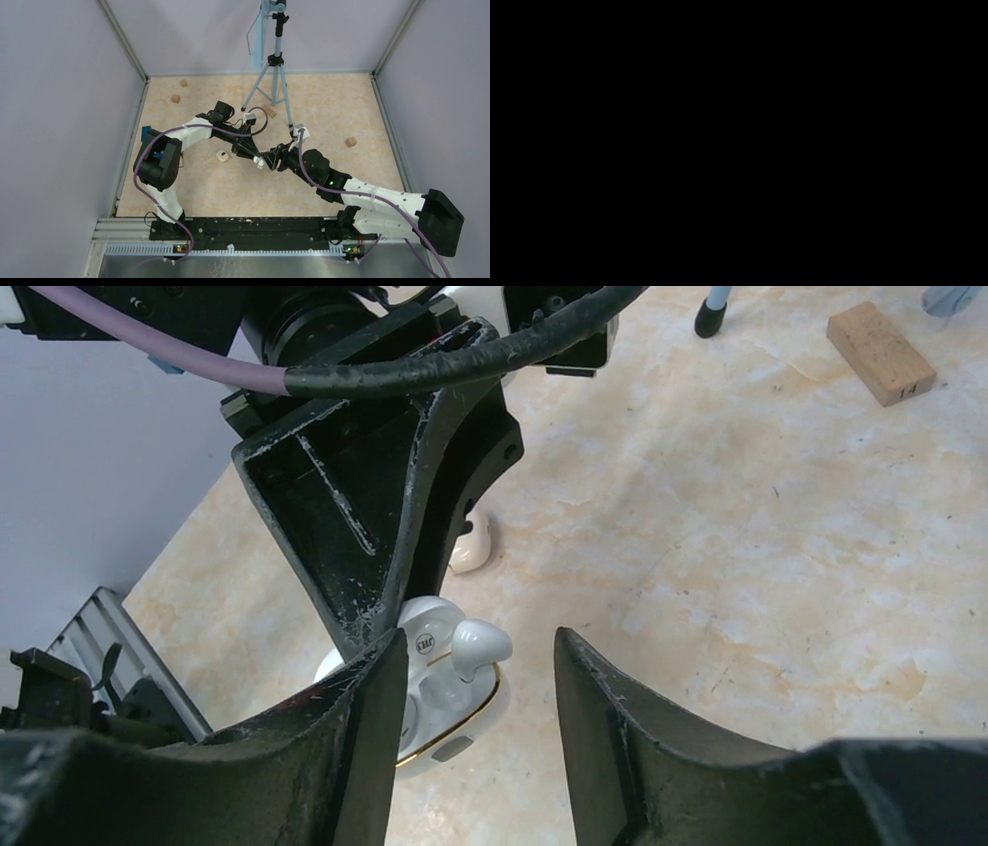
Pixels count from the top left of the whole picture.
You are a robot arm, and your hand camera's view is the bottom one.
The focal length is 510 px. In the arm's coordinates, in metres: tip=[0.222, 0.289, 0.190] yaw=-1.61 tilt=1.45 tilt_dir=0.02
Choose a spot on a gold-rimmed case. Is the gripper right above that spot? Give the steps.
Gold-rimmed case: at (461, 711)
Going straight down, the gripper lands at: (487, 642)
Offset right in the picture ≈ -0.013 m
Offset up in the picture ≈ -0.017 m
Picture right, in the arm's axes = (cos(yaw), sin(yaw)) = (cos(-1.61), sin(-1.61)) = (-0.039, -0.999)
Picture up, in the arm's axes = (-sin(yaw), cos(yaw)) = (0.999, -0.039)
Move = offset right · picture right + offset up · picture up = -0.013 · (-0.039, -0.999) + (-0.017) · (0.999, -0.039) = (-0.016, 0.014) m
New position = tip + move = (0.222, 0.289) + (-0.016, 0.014) = (0.206, 0.303) m
Length of the move = √((-0.016)² + 0.014²) = 0.021 m
Lined up (within 0.02 m)? 0.021 ≥ 0.02, so no
